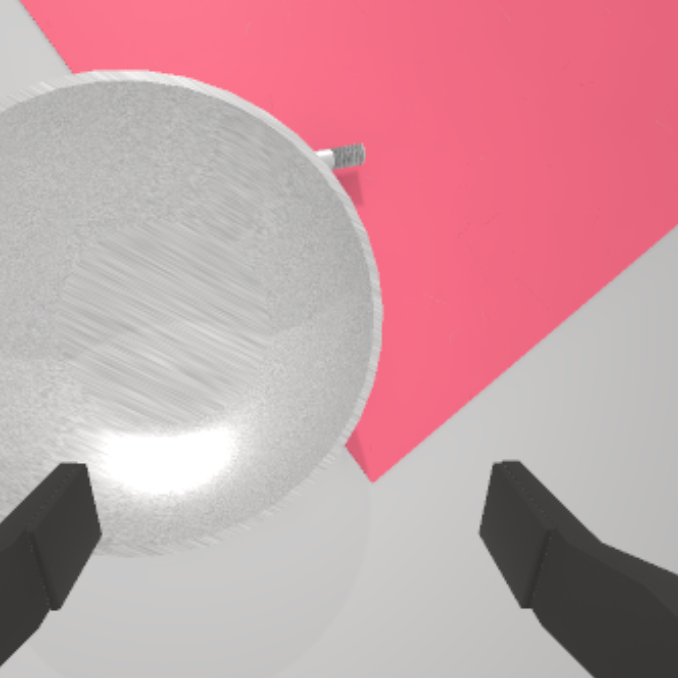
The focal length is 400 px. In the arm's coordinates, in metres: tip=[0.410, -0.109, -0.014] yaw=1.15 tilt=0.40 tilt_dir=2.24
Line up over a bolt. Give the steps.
Bolt: at (344, 156)
Spot straight below the gripper: (271, 464)
Gap right in the image ~ 0.031 m
Gap up in the image ~ 0.115 m
Image right, in the arm's axes = (cos(yaw), sin(yaw)) = (cos(1.15), sin(1.15)) = (0.408, 0.913)
Image up, in the arm's axes = (-sin(yaw), cos(yaw)) = (-0.913, 0.408)
Move = gap right * image right + gap up * image up = 0.031 * (0.408, 0.913) + 0.115 * (-0.913, 0.408) = (-0.092, 0.075) m
Goal = tip + move = (0.410, -0.109) + (-0.092, 0.075) = (0.318, -0.034) m
Distance to move = sqrt((-0.092)**2 + 0.075**2) = 0.119 m
Lined up before the move (within 0.02 m)? 0.119 >= 0.02, so no
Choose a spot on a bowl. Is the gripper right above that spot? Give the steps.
Bowl: at (127, 307)
Spot straight below the gripper: (271, 464)
Gap right in the image ~ -0.050 m
Gap up in the image ~ 0.055 m
Image right, in the arm's axes = (cos(yaw), sin(yaw)) = (cos(1.15), sin(1.15)) = (0.408, 0.913)
Image up, in the arm's axes = (-sin(yaw), cos(yaw)) = (-0.913, 0.408)
Move = gap right * image right + gap up * image up = -0.050 * (0.408, 0.913) + 0.055 * (-0.913, 0.408) = (-0.071, -0.023) m
Goal = tip + move = (0.410, -0.109) + (-0.071, -0.023) = (0.339, -0.132) m
Distance to move = sqrt((-0.071)**2 + (-0.023)**2) = 0.075 m
Lined up (within 0.02 m)? 0.075 >= 0.02, so no
